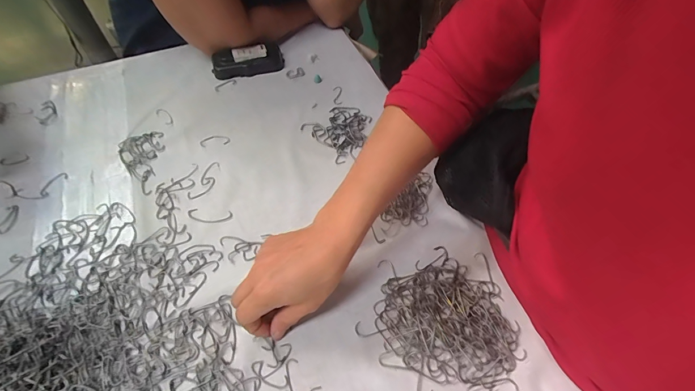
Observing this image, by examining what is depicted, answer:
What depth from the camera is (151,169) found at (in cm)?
45.0

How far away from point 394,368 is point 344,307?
0.071 metres

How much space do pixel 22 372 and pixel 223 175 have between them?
0.253 m

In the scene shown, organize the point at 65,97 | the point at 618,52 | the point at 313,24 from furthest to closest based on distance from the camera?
the point at 313,24 → the point at 65,97 → the point at 618,52

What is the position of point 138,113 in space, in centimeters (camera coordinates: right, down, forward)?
(-29.1, -11.5, 49.6)

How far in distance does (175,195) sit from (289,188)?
13.5 cm

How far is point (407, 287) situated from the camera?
365 mm

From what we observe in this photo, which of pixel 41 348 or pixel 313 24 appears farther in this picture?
pixel 313 24

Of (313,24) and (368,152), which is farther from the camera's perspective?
(313,24)

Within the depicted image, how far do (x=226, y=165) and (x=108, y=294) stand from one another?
188 millimetres

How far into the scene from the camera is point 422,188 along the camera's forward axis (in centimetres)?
43.5

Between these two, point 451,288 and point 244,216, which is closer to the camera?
point 451,288

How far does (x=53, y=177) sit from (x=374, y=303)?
417 millimetres

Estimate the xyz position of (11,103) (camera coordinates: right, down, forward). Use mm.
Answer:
(-475, -130, 506)

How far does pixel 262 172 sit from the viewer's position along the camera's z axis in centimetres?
45.2

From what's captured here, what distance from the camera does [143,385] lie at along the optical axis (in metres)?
0.317

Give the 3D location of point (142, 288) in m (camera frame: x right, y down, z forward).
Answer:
(-0.210, 0.095, 0.366)

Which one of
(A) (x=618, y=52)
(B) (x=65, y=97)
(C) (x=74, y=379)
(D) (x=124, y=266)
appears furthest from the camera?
(B) (x=65, y=97)

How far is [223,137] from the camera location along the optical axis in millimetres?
480

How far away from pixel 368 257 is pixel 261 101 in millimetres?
292

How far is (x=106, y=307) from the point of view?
353 mm

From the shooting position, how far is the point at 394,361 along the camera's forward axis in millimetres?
327

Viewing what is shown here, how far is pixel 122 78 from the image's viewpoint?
0.539m
